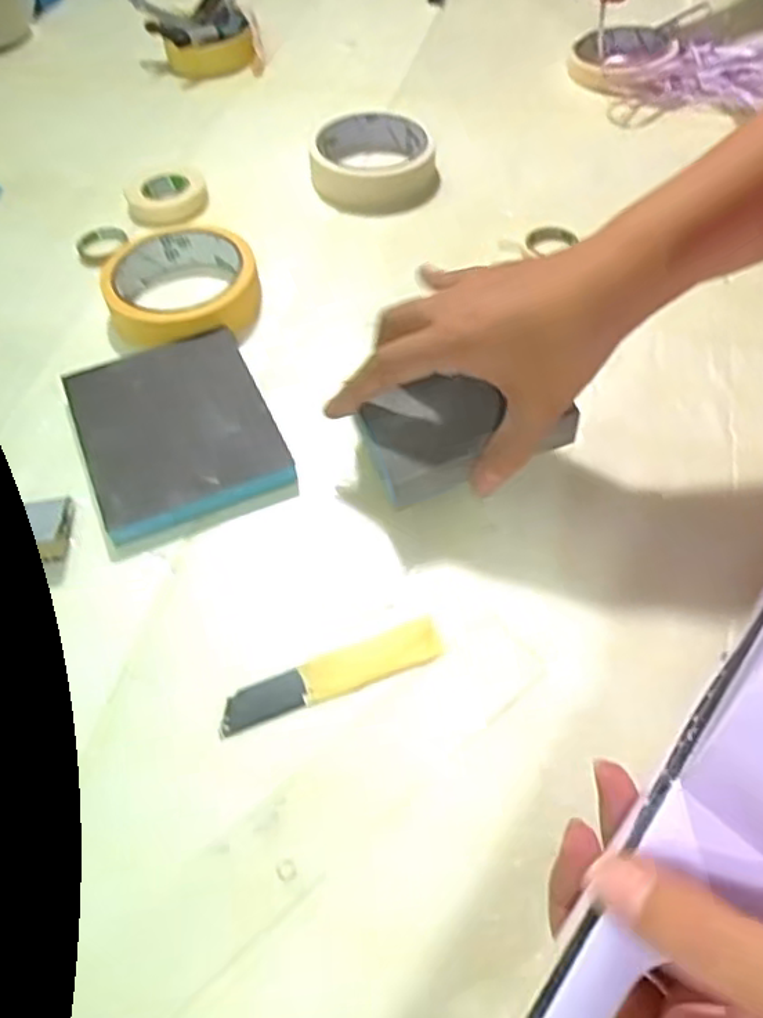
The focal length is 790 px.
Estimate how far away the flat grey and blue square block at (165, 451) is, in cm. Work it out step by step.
Opposite edges: (84, 465), (268, 406)
Physical size ≈ 10.5 cm
Size in the image = √((268 − 84)² + (465 − 406)²) = 193 px
Distance = focal length × physical size / size in the image = 790 × 10.5 / 193 = 43.0 cm
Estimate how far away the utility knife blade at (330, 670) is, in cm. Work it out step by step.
Opposite edges: (221, 719), (439, 634)
Physical size ≈ 10.3 cm
Size in the image = √((439 − 221)² + (719 − 634)²) = 234 px
Distance = focal length × physical size / size in the image = 790 × 10.3 / 234 = 34.8 cm
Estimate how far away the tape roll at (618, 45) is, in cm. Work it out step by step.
Opposite edges: (570, 52), (675, 52)
Physical size ≈ 8.9 cm
Size in the image = 675 − 570 = 105 px
Distance = focal length × physical size / size in the image = 790 × 8.9 / 105 = 67.0 cm
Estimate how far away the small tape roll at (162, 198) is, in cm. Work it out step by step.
Opposite edges: (125, 198), (208, 198)
Physical size ≈ 5.9 cm
Size in the image = 208 − 125 = 83 px
Distance = focal length × physical size / size in the image = 790 × 5.9 / 83 = 56.2 cm
